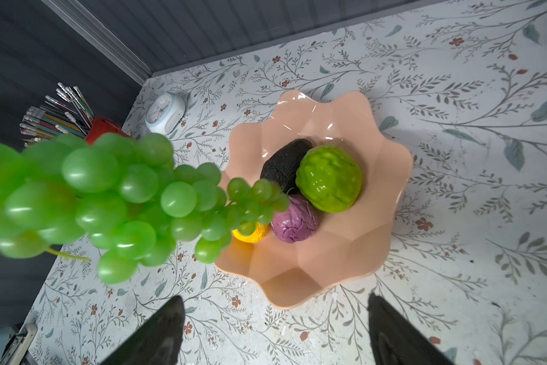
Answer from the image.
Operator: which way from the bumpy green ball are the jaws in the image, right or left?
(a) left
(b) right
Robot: (a)
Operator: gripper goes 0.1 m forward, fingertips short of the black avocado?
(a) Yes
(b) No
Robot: (a)
